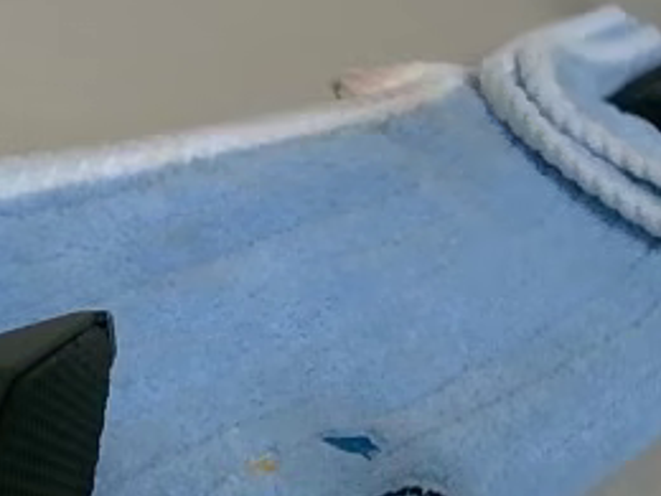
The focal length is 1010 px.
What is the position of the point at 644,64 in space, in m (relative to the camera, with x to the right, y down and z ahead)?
(0.098, -0.057, 0.318)

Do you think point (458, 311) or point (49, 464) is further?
point (458, 311)

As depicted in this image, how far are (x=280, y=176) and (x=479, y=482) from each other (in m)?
0.077

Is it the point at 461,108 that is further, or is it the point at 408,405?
the point at 461,108

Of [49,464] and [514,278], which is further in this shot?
[514,278]

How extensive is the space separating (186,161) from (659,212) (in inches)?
4.87

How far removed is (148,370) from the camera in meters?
0.160

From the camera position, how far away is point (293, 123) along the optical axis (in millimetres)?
226

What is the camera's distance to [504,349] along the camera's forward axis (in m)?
0.202

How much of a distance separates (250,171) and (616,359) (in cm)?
8.7

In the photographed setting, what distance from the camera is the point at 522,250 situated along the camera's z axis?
0.759ft

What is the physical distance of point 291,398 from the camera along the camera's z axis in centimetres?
16.7

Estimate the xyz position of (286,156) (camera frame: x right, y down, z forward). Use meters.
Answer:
(-0.010, -0.020, 0.218)

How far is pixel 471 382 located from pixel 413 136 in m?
0.080

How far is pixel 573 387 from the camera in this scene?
0.202 metres

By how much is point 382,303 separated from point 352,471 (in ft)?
0.157

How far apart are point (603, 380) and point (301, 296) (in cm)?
6.7

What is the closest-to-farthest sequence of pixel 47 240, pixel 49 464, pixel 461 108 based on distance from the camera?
pixel 49 464 < pixel 47 240 < pixel 461 108

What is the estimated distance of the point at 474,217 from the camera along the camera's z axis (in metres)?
0.234

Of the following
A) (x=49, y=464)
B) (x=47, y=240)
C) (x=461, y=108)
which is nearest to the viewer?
(x=49, y=464)

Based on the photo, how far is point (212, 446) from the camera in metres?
0.150

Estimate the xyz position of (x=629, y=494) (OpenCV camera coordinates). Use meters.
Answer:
(0.058, 0.048, 0.195)

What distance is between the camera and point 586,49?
0.302 m
